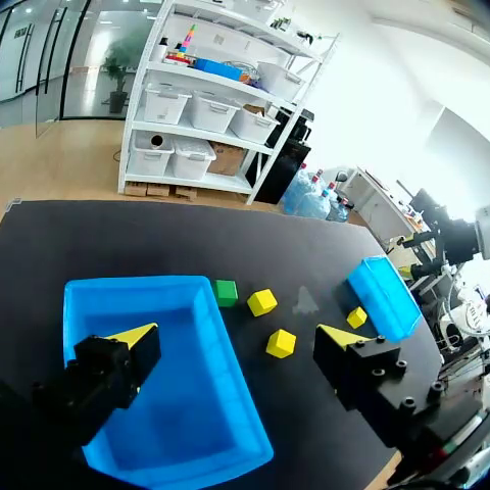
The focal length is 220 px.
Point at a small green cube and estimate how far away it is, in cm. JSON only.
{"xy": [225, 290], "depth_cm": 31.1}
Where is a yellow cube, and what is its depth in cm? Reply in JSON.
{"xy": [282, 341], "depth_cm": 28.3}
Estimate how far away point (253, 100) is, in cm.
151.6
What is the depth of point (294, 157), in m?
1.666
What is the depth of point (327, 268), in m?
0.493
